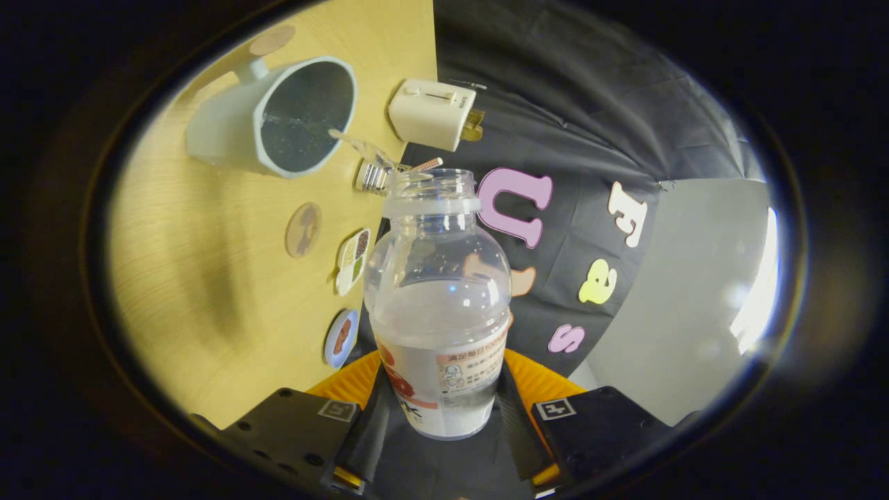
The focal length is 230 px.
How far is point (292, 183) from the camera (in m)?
0.202
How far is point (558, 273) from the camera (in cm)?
92.3
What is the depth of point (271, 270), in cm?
21.1
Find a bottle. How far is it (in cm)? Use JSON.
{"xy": [436, 273], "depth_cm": 8.5}
